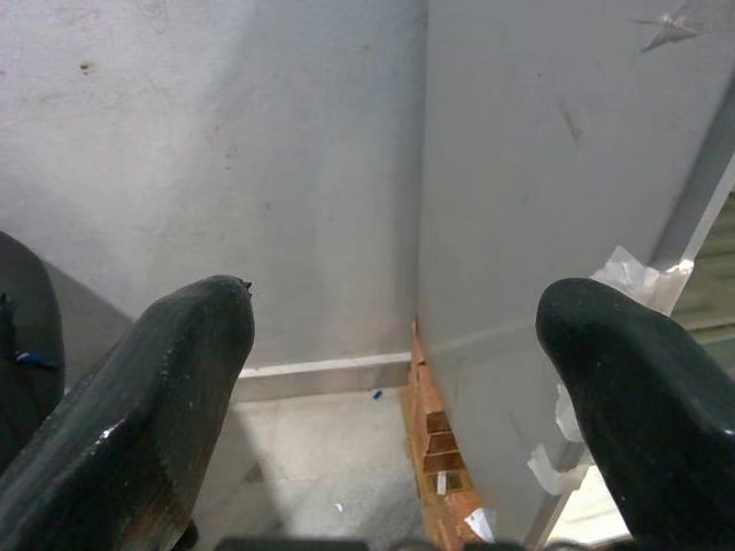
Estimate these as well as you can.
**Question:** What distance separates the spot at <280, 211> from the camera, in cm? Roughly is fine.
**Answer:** 70

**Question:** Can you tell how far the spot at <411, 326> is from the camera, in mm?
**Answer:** 885

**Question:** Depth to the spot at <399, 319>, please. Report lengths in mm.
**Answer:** 873

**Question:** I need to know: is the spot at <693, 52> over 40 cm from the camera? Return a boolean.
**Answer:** False

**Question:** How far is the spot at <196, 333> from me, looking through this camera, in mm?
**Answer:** 71

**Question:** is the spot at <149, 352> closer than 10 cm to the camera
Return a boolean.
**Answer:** True

